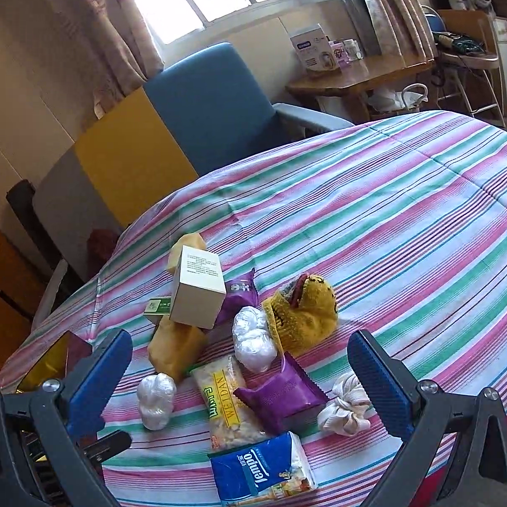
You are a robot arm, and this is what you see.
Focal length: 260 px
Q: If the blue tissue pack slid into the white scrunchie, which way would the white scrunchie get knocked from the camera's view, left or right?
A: Right.
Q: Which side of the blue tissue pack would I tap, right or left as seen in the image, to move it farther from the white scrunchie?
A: Right.
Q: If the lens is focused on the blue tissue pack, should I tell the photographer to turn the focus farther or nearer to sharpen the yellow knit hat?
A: Farther.
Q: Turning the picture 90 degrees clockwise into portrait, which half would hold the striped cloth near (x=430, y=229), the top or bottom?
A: Bottom.
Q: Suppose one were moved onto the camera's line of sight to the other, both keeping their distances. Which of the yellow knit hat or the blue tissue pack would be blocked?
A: The yellow knit hat.
